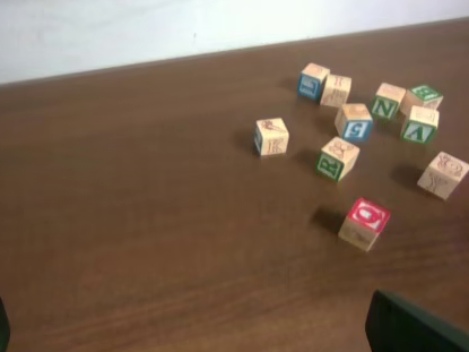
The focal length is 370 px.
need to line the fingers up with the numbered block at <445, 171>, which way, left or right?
My answer: right.
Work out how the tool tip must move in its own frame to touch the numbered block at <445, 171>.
You'd move 10.1 in right, 3.0 in down and 10.2 in forward.
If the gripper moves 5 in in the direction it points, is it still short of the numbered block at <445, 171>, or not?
yep
